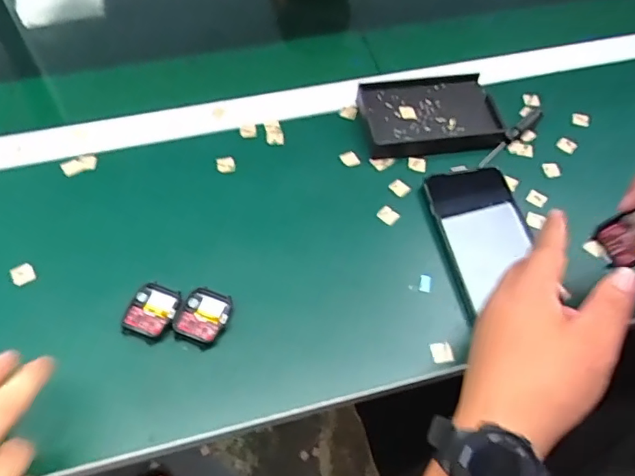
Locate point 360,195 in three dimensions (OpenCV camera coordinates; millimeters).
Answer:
(42, -41, 500)

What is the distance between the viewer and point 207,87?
27.12 inches

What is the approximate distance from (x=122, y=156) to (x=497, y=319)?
385 millimetres

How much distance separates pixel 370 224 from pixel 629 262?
8.29 inches

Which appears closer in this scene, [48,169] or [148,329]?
[148,329]

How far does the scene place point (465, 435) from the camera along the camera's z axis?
274 millimetres

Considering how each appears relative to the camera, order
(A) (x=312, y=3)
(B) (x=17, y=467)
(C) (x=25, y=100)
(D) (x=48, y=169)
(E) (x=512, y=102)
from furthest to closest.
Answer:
(A) (x=312, y=3), (C) (x=25, y=100), (E) (x=512, y=102), (D) (x=48, y=169), (B) (x=17, y=467)

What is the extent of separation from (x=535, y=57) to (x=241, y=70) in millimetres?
365

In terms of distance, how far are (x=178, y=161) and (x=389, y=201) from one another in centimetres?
21.0

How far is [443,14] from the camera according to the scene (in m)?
1.208

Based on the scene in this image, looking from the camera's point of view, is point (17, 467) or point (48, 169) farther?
point (48, 169)

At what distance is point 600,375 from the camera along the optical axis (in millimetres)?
283

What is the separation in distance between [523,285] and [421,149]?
0.739 feet

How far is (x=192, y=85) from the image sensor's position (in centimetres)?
68.0

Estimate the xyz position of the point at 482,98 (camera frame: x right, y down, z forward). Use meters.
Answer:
(0.182, -0.155, 0.573)

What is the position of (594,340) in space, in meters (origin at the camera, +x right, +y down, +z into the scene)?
(0.158, 0.058, 0.294)

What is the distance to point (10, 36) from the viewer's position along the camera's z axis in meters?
0.857

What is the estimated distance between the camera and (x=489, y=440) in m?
0.267

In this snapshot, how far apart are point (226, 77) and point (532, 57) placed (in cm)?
38.0

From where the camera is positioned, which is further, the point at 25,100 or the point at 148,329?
the point at 25,100

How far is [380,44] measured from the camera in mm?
668

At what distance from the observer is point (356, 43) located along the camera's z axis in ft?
2.151

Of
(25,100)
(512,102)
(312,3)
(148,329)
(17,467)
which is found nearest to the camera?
(17,467)
